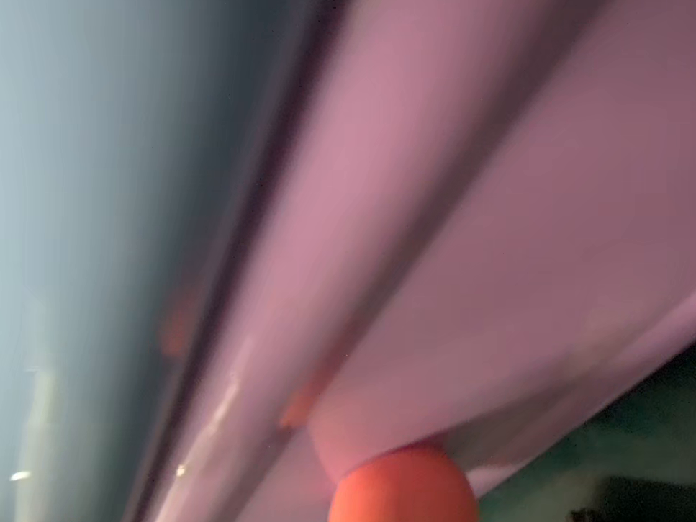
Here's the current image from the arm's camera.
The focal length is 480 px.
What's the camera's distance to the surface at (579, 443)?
9.3 centimeters
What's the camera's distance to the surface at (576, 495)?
9.2 centimeters
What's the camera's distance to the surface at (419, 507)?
7.5 centimeters
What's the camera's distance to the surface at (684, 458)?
7.4 centimeters
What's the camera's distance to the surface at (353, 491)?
8.0 centimeters
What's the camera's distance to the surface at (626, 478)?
8.3 centimeters
